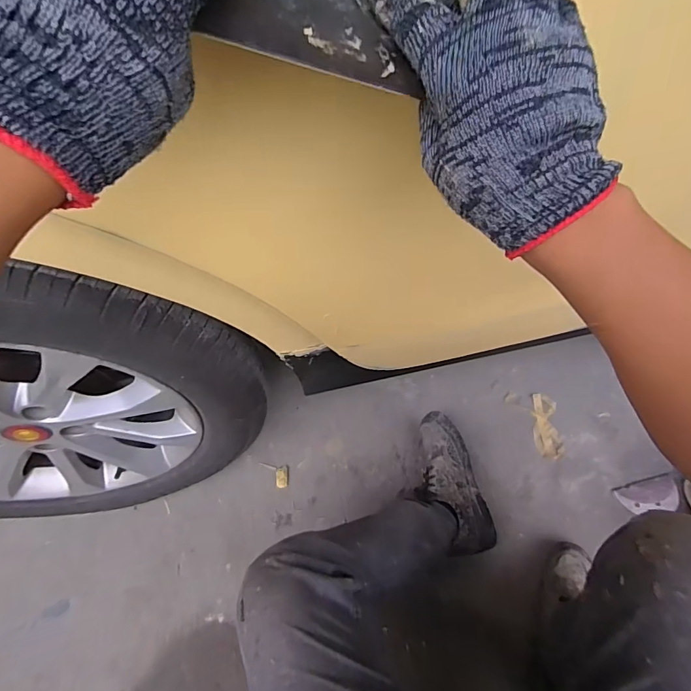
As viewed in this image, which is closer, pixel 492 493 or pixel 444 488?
pixel 444 488

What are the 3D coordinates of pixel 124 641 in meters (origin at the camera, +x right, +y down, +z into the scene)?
(-0.374, 0.505, 0.731)

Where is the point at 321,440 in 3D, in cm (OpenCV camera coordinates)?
(-5.0, 20.8, 91.2)

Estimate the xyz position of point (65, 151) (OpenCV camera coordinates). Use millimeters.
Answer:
(-89, -62, 138)

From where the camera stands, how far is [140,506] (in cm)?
84.0

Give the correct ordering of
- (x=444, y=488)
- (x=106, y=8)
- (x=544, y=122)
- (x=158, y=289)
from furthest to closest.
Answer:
1. (x=444, y=488)
2. (x=158, y=289)
3. (x=544, y=122)
4. (x=106, y=8)

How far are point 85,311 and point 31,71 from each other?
1.169 feet

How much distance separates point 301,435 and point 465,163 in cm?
79.7

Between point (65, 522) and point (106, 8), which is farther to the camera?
point (65, 522)

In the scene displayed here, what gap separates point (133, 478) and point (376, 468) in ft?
1.513

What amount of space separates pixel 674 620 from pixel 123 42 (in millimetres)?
536

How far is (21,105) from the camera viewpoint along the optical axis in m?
0.128

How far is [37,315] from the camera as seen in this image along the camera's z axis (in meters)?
0.417

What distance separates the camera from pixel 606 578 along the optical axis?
41.8 cm

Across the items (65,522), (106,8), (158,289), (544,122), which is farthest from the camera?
(65,522)

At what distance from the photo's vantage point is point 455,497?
73.6 cm

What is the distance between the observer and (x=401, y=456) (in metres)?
0.882

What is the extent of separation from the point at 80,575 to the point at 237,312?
676mm

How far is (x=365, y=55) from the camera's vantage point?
0.659 ft

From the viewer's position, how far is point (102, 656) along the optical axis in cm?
72.0

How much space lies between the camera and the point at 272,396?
39.05 inches

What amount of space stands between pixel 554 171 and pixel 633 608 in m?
0.409

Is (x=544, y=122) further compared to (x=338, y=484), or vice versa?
(x=338, y=484)
